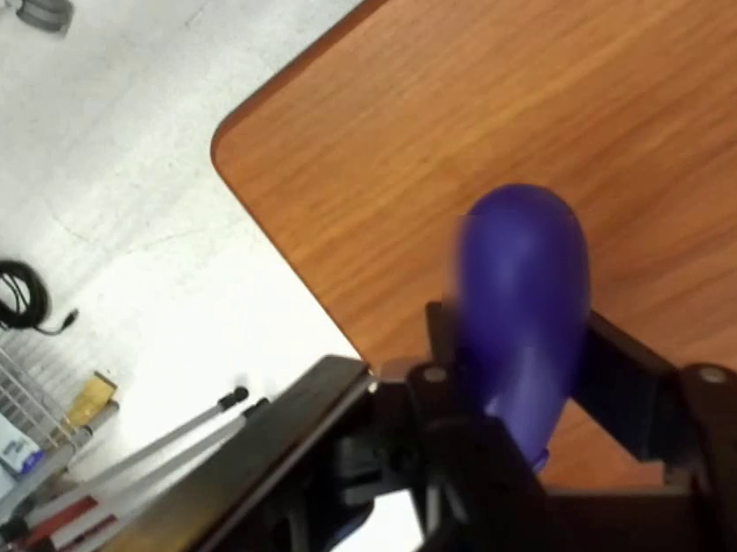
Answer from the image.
Question: In the actual world, the table at 724,178 is how far from the surface at 199,36?
[a] 35.6 inches
[b] 18.5 inches
Answer: [a]

Question: Estimate, in the real 3D scene, the distance from the surface at 354,65 to the surface at 654,131.
[a] 4.5 inches
[b] 8.8 inches
Answer: [a]

Question: Verify: the table at 724,178 has smaller depth from the camera than the surface at 85,423.
[a] Yes
[b] No
Answer: [a]

Question: Report the depth value at the surface at 654,131.
[a] 9.2 inches
[b] 17.7 inches
[c] 34.2 inches
Answer: [a]

Question: Depth-wise, the surface at 125,71 or the surface at 354,65: which comes first?
[a] the surface at 125,71
[b] the surface at 354,65
Answer: [b]

Question: the depth at the surface at 199,36?
[a] 8.4 inches
[b] 18.0 inches
[c] 38.9 inches
[d] 3.9 inches
Answer: [c]

